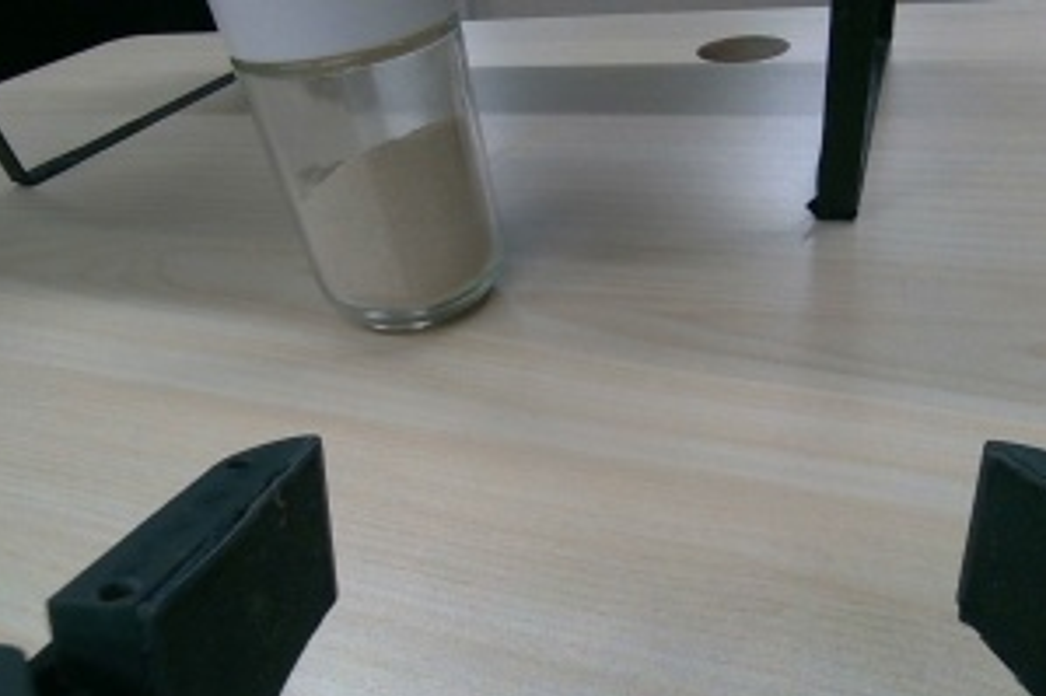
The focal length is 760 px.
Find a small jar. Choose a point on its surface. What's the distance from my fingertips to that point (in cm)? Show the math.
Where the fingertips would meet: pixel (633, 464), depth ~ 11.2 cm
Small jar: pixel (383, 187), depth ~ 21.2 cm
Ahead = object depth - fingertip depth = 21.2 - 11.2 = 10.0 cm
Right of the fingertips ~ -6.2 cm
Down from the fingertips ~ -7.1 cm
Total distance = sqrt(ahead**2 + right**2 + down**2) = sqrt(10.0**2 + (-6.2)**2 + (-7.1)**2) = 13.7 cm
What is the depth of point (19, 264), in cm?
31.1
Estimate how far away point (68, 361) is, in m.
0.248
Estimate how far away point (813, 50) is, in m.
0.408
